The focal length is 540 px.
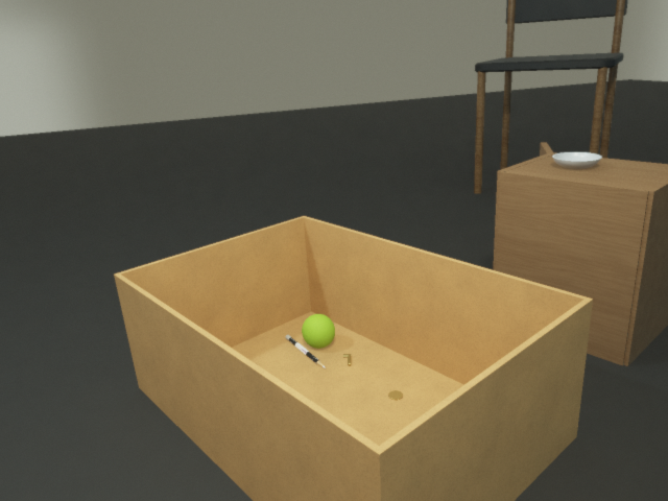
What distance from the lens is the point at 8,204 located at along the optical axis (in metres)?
2.324

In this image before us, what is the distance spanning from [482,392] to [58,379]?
0.807 m

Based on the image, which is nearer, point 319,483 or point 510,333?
point 319,483

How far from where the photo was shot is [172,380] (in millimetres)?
818

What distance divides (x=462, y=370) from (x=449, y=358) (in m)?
0.030

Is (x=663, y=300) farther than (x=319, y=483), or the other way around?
(x=663, y=300)

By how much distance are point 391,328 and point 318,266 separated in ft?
0.704

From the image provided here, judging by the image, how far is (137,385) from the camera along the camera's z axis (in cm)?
97.6

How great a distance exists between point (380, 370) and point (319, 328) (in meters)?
0.137

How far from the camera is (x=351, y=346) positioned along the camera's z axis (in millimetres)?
1053

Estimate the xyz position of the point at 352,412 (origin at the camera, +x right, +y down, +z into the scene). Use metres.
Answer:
(0.029, 0.257, 0.862)

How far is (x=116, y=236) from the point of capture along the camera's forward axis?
1807mm

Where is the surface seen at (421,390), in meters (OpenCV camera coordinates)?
(0.145, 0.233, 0.905)

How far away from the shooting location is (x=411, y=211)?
186.8cm

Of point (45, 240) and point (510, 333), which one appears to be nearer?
point (510, 333)

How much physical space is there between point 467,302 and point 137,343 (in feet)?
1.780

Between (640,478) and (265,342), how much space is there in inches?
26.12

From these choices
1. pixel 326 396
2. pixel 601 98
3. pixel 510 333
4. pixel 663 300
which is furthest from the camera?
pixel 601 98

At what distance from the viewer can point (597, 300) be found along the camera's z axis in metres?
0.941

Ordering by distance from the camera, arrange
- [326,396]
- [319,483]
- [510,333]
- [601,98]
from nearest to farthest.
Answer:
[319,483] < [510,333] < [326,396] < [601,98]

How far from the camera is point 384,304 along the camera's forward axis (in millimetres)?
1009

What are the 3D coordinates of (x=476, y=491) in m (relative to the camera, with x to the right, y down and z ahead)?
(0.159, 0.268, 0.606)

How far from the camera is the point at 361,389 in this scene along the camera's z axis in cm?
91.8
